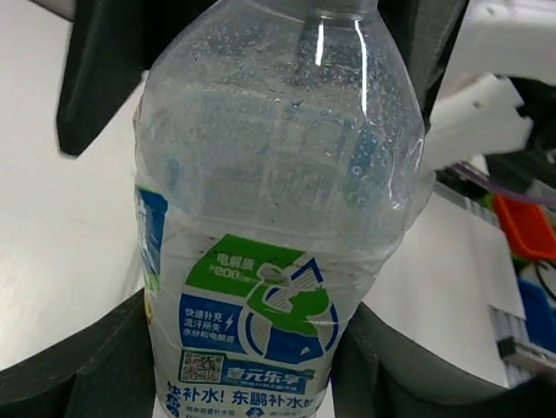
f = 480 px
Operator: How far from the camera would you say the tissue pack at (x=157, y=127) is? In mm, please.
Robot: not in view
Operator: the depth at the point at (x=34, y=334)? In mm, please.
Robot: 406mm
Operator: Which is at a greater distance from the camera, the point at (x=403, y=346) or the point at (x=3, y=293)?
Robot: the point at (x=3, y=293)
